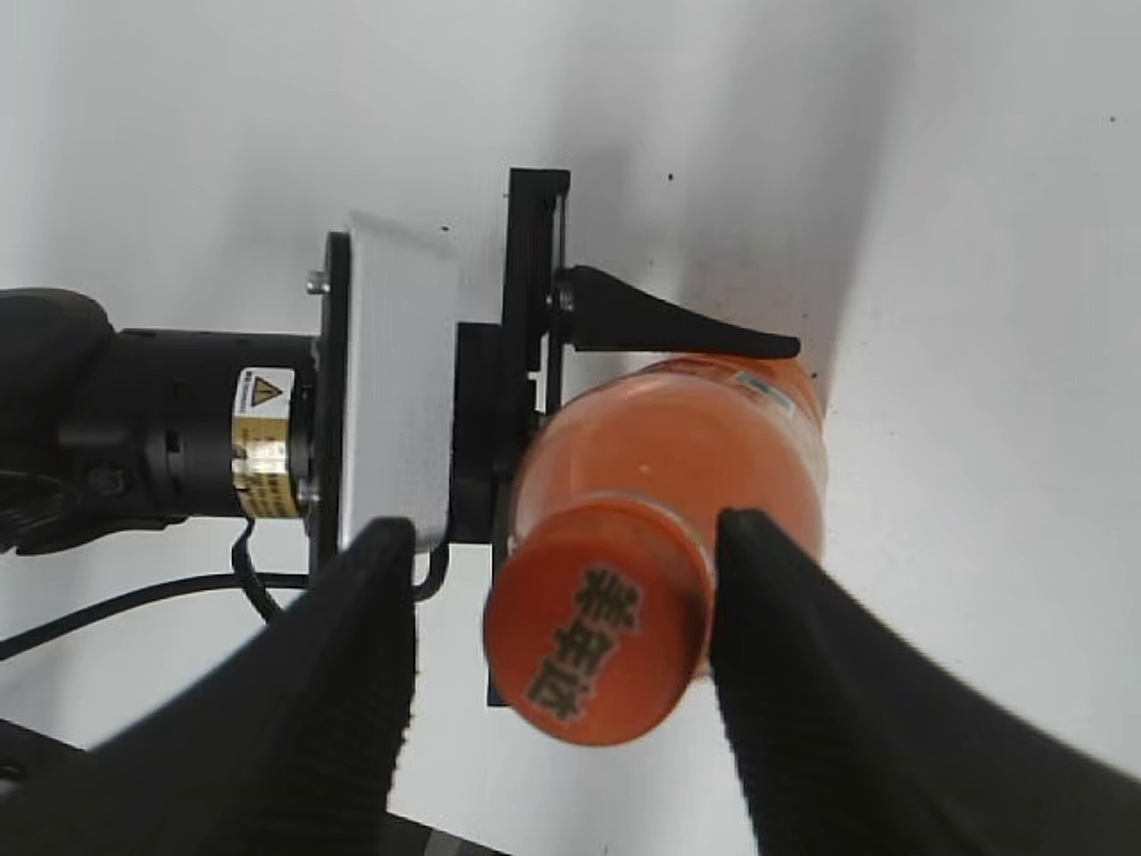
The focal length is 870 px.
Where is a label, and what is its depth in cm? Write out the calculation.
Pixel: (259, 428)
Endpoints: (260, 367), (266, 515)
Size in the image = √((266 - 260)² + (515 - 367)²) = 148 px
Actual size ≈ 4.2 cm
Distance from the camera = focal length · actual size / size in the image = 870 · 4.2 / 148 = 24.7 cm
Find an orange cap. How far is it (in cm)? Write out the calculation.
Pixel: (599, 607)
Endpoints: (539, 727), (659, 510)
Size in the image = √((659 - 539)² + (727 - 510)²) = 248 px
Actual size ≈ 3.2 cm
Distance from the camera = focal length · actual size / size in the image = 870 · 3.2 / 248 = 11.2 cm
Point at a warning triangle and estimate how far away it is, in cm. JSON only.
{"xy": [262, 391], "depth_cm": 23.9}
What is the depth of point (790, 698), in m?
0.087
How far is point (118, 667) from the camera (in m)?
0.436
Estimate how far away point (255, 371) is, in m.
0.241
